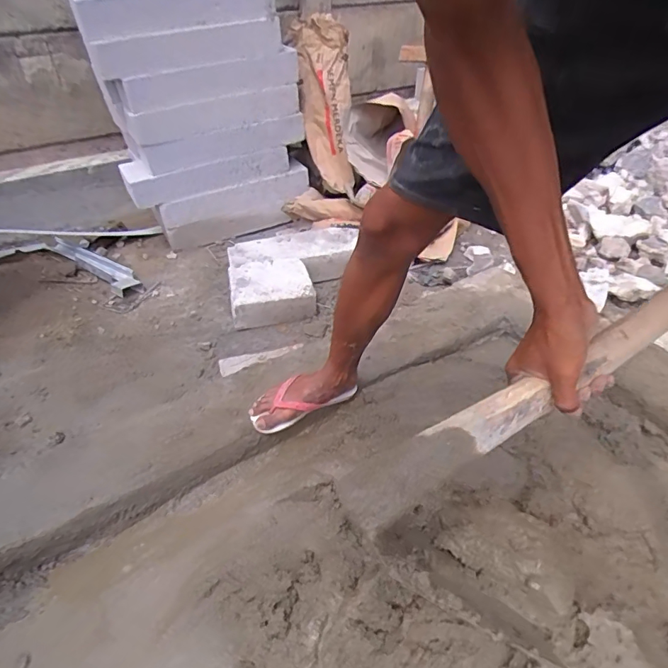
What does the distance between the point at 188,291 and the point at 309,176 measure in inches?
28.29

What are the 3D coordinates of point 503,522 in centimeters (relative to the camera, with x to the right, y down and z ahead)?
(23.5, 26.2, 62.9)

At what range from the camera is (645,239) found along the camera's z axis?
1524mm

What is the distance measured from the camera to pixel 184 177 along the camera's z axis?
1.66 metres

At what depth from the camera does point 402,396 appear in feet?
3.30

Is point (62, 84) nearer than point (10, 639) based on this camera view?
No

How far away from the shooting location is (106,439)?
95.2cm

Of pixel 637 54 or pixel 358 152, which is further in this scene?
pixel 358 152

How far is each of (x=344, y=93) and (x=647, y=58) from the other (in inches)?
57.79

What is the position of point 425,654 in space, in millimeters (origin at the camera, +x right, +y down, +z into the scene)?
(124, 437, 606)

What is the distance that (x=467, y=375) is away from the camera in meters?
1.09

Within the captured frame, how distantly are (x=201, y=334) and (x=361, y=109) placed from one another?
1.03 meters

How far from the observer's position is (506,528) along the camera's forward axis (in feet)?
2.02

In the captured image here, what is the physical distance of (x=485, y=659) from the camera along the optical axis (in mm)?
579

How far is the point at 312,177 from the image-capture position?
1.93 m

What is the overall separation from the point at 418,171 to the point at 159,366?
0.94m

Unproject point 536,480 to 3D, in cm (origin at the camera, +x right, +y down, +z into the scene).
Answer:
(36.2, 26.2, 81.1)

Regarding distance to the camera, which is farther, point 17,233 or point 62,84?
point 62,84

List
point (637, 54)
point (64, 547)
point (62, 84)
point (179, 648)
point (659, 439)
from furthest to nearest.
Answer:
point (62, 84)
point (659, 439)
point (64, 547)
point (179, 648)
point (637, 54)

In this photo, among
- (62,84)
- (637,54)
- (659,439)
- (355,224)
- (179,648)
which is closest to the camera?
(637,54)

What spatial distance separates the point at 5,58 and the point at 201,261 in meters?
1.28

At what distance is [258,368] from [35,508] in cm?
50.2

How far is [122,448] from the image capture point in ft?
3.01
